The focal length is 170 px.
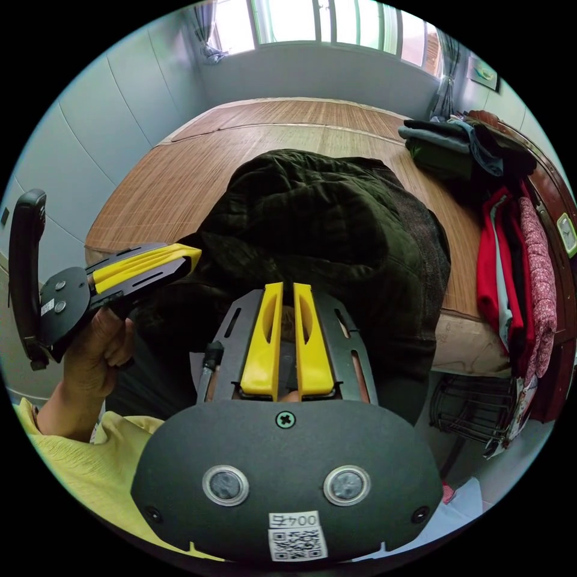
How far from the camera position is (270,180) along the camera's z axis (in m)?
0.269

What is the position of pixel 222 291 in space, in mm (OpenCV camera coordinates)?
(-93, -1, 223)

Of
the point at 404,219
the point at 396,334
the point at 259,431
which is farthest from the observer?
the point at 404,219

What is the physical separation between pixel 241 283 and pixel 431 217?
38.7 centimetres

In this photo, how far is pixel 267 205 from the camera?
234mm

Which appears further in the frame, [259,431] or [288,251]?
[288,251]

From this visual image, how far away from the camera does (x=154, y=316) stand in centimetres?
23.0

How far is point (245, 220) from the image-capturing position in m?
0.251

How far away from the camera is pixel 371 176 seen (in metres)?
0.290

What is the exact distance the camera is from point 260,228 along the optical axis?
23.3 cm

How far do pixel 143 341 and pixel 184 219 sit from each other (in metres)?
0.280

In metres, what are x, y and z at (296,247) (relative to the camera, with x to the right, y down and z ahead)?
(0.011, -0.062, 0.228)

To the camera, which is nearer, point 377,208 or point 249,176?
point 377,208

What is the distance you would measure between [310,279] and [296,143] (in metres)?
0.498

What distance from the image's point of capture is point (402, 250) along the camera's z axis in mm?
174

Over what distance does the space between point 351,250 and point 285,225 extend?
3.95 inches

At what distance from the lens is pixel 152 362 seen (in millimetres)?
218

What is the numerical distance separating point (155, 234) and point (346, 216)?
433 millimetres

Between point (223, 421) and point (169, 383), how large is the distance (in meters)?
0.275

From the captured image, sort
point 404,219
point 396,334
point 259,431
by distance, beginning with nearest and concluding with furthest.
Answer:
point 259,431 < point 396,334 < point 404,219

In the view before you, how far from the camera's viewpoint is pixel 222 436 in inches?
1.51

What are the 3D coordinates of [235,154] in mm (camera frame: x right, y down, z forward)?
(-167, -431, 404)

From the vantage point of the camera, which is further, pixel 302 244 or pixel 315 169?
pixel 315 169
